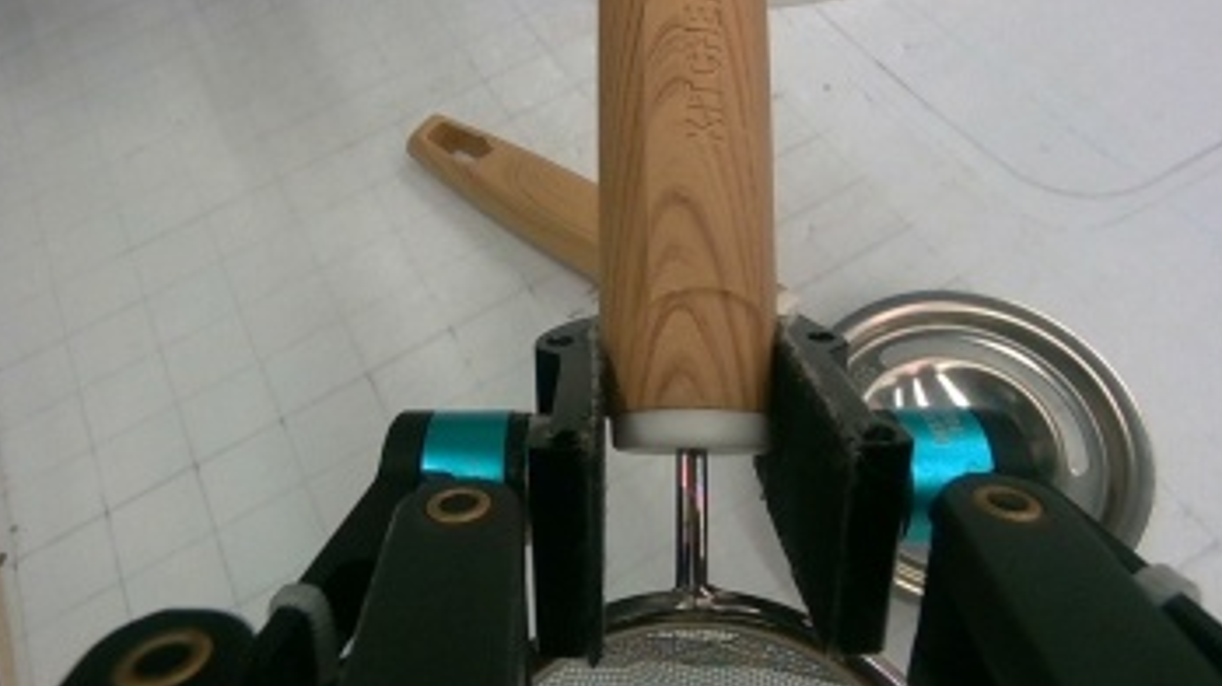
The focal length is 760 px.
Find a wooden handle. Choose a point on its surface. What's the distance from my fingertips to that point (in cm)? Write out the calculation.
Where the fingertips would meet: pixel (665, 410), depth ≈ 11.2 cm
Wooden handle: pixel (519, 187), depth ≈ 19.8 cm
Forward = object depth - fingertip depth = 19.8 - 11.2 = 8.6 cm
Right of the fingertips ≈ -3.1 cm
Down from the fingertips ≈ -5.2 cm
Total distance = √(forward² + right² + down²) = √(8.6² + (-3.1)² + (-5.2)²) = 10.5 cm
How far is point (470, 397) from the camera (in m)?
0.189
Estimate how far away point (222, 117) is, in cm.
24.8
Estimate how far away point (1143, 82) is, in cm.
21.3
